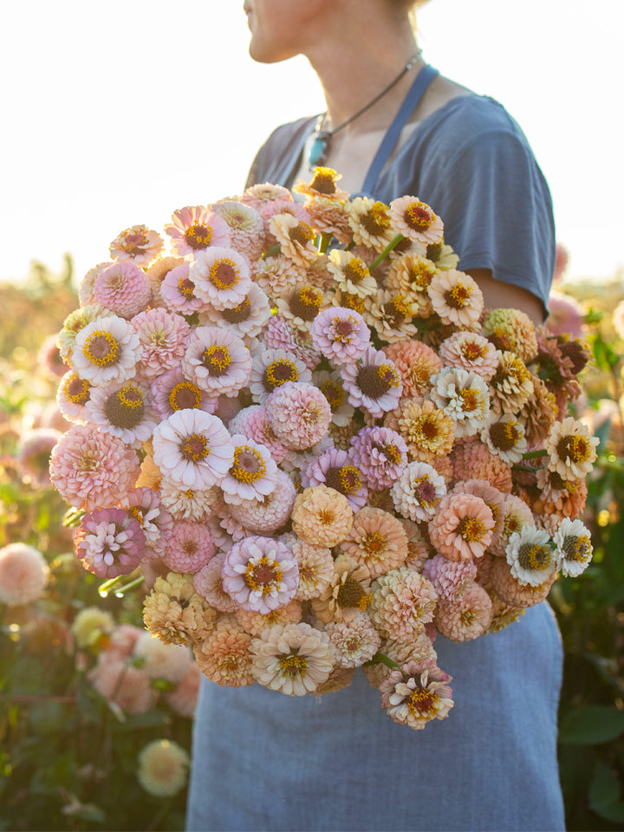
how far away is the bouquet held in arms seen at (319,441) from the camera in this shot
Report lengths in inches.
~25.9 inches
Give the depth of the blue apron strap seen at (397,126) relative to the camera. Report lengths in inches.
~35.1 inches
Which one is more distant from the lens: the t-shirt sleeve seen at (496,208) or the spot at pixel (588,596)?
The spot at pixel (588,596)
Okay, the spot at pixel (288,564) versus the spot at pixel (39,620): which one's closer to the camera?
The spot at pixel (288,564)
Tell me the distance between the t-shirt sleeve seen at (496,208) and the blue apron strap seen at (397,126). Report lengths in inches.
~6.6 inches
Checking: how far is the spot at pixel (16,529) from my camera right now? Report lengths in inches.
~47.5 inches
